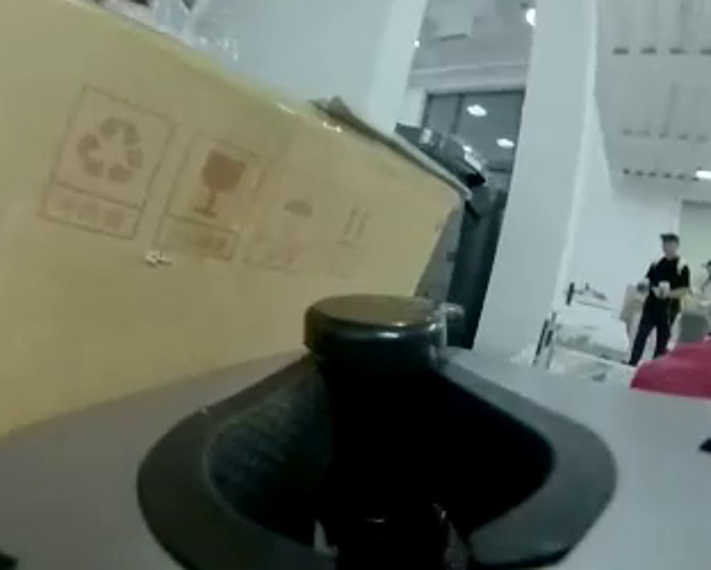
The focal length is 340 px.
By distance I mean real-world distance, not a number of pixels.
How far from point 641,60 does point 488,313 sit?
108.20 inches

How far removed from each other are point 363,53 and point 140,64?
1.820 feet

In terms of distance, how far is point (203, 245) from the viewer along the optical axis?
0.20 m

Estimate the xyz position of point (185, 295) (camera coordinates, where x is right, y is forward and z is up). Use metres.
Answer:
(-0.105, 0.207, -0.010)

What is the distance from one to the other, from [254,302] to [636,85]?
3817 mm

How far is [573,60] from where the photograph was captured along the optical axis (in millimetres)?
978

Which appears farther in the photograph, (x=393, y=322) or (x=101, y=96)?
(x=101, y=96)

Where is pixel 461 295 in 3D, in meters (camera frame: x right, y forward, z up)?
(0.434, 1.410, -0.053)

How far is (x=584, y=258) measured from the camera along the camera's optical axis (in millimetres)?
3691

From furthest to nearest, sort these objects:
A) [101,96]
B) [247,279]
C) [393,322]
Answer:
1. [247,279]
2. [101,96]
3. [393,322]

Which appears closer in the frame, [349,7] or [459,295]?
[349,7]

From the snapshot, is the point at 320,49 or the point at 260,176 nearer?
the point at 260,176

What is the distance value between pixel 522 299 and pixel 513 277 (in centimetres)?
8.9

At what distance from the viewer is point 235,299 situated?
0.23 m

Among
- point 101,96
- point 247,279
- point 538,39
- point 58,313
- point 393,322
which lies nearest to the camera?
point 393,322

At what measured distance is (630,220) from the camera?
149.37 inches

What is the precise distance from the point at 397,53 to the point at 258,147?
1.741 ft

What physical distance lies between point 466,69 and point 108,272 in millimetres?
4602

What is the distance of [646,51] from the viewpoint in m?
1.80

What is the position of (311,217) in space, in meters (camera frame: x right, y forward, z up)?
(-0.032, 0.242, 0.047)

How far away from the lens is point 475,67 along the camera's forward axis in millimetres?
3512

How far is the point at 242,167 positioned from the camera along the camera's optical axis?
19.0cm

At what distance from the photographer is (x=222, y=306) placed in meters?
0.23
